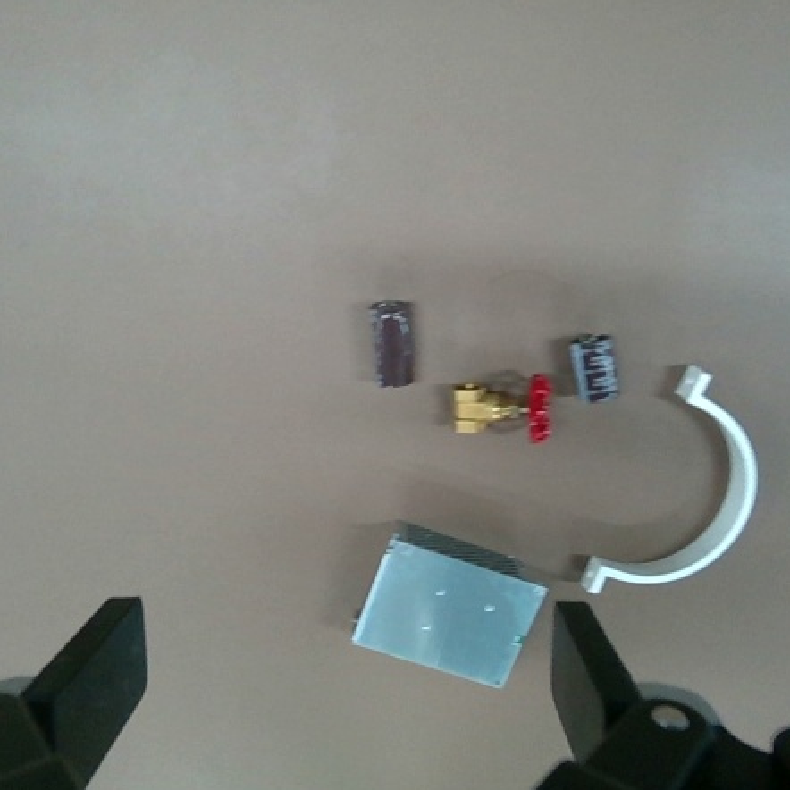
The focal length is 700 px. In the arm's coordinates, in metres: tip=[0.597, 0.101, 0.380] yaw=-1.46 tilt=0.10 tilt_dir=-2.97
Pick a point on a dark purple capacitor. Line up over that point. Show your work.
Dark purple capacitor: pixel (392, 317)
Spot straight below the gripper: (375, 365)
Offset right in the picture ≈ 0.013 m
Offset up in the picture ≈ 0.040 m
Picture right, in the arm's axes = (cos(yaw), sin(yaw)) = (cos(-1.46), sin(-1.46)) = (0.111, -0.994)
Picture up, in the arm's axes = (-sin(yaw), cos(yaw)) = (0.994, 0.111)
Move = offset right × picture right + offset up × picture up = 0.013 × (0.111, -0.994) + 0.040 × (0.994, 0.111) = (0.041, -0.008) m
Target = tip + move = (0.597, 0.101) + (0.041, -0.008) = (0.638, 0.093) m
Length of the move = √(0.041² + (-0.008)²) = 0.042 m
Already lined up (within 0.02 m)? 0.042 ≥ 0.02, so no
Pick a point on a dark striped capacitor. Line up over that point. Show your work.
Dark striped capacitor: pixel (594, 361)
Spot straight below the gripper: (375, 365)
Offset right in the picture ≈ 0.163 m
Offset up in the picture ≈ 0.005 m
Picture right, in the arm's axes = (cos(yaw), sin(yaw)) = (cos(-1.46), sin(-1.46)) = (0.111, -0.994)
Picture up, in the arm's axes = (-sin(yaw), cos(yaw)) = (0.994, 0.111)
Move = offset right × picture right + offset up × picture up = 0.163 × (0.111, -0.994) + 0.005 × (0.994, 0.111) = (0.023, -0.161) m
Target = tip + move = (0.597, 0.101) + (0.023, -0.161) = (0.620, -0.060) m
Length of the move = √(0.023² + (-0.161)²) = 0.163 m
Already lined up (within 0.02 m)? 0.163 ≥ 0.02, so no
